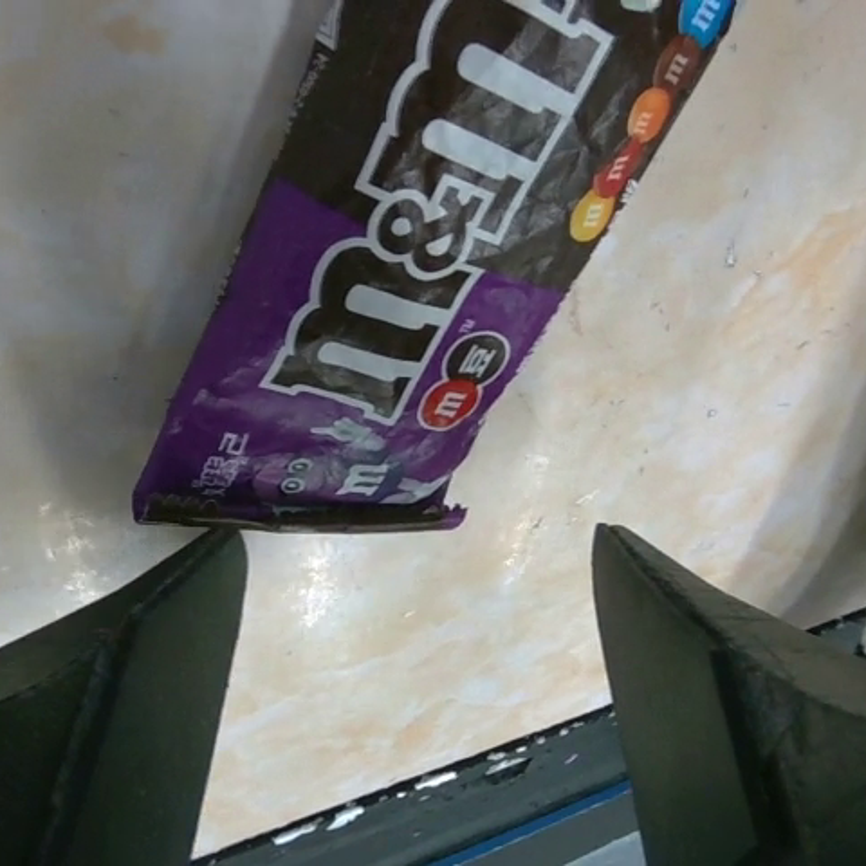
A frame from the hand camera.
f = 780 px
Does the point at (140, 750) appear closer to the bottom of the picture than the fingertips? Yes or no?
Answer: yes
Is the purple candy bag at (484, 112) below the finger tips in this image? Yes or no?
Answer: no
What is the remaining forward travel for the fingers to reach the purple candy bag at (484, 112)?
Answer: 0.5 in
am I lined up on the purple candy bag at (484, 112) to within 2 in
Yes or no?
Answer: no
